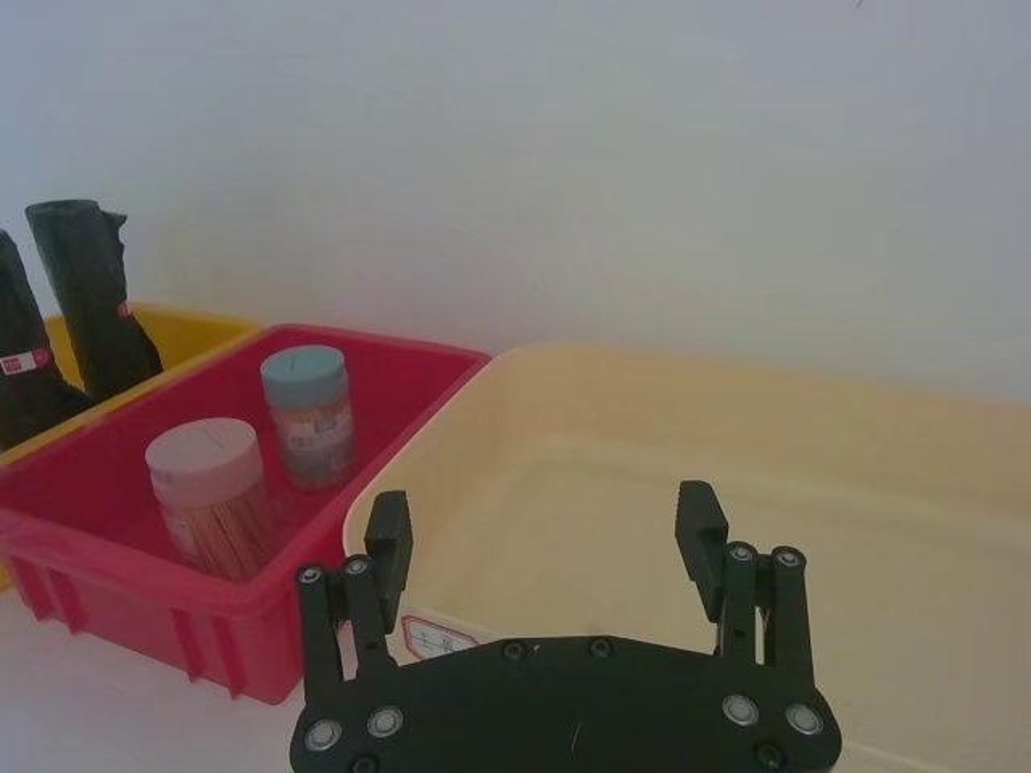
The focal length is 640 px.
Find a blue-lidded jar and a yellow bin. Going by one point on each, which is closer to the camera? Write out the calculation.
Blue-lidded jar: at (302, 377), depth ~ 36.1 cm
Yellow bin: at (187, 337), depth ~ 48.8 cm
Comparison: 36.1 < 48.8
Closer: blue-lidded jar
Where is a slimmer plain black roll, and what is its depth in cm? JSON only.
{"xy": [81, 245], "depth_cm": 39.1}
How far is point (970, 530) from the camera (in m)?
0.358
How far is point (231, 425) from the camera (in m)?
0.311
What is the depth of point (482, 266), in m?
0.446
